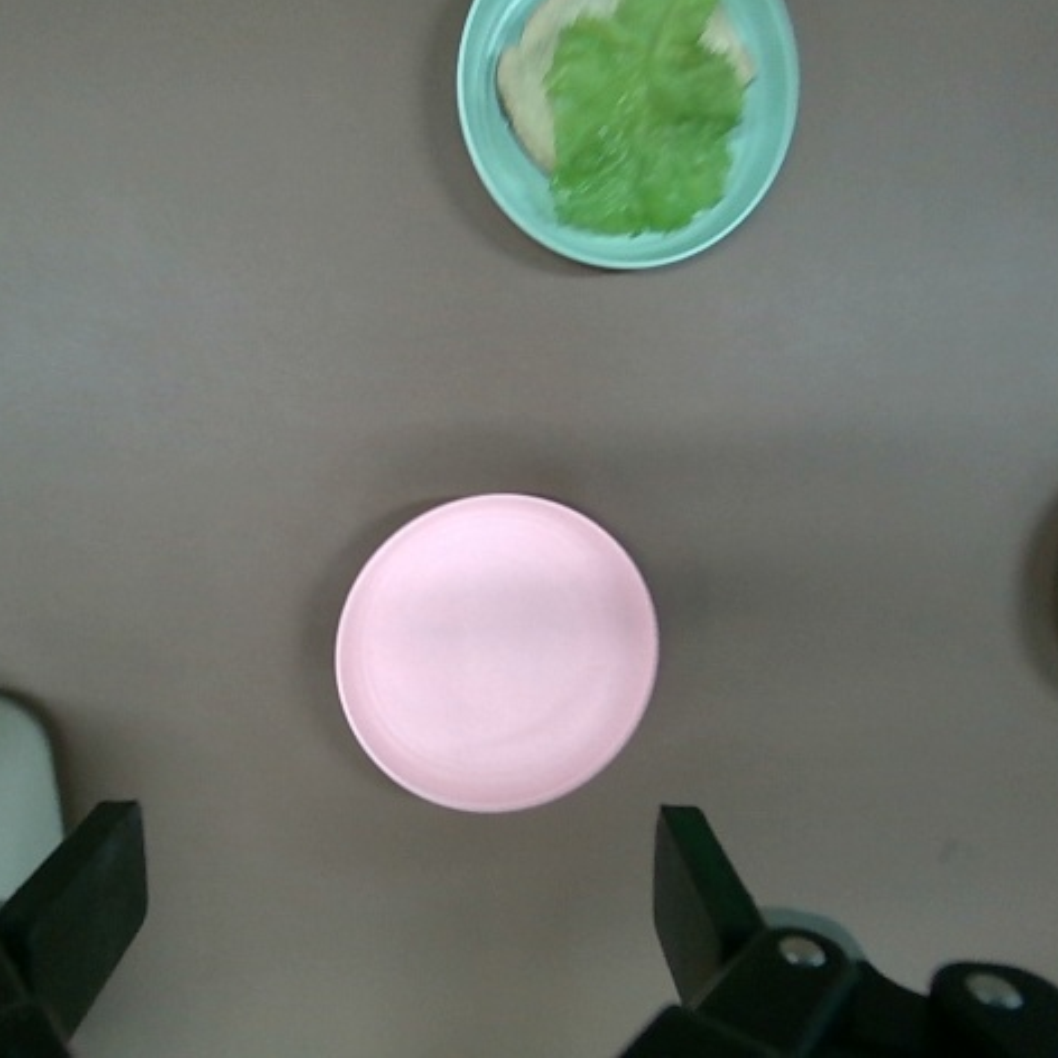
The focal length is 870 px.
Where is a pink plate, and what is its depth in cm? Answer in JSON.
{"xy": [496, 648], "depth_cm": 55.5}
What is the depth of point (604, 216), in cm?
50.4
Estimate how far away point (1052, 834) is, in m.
0.627
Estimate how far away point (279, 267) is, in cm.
50.6
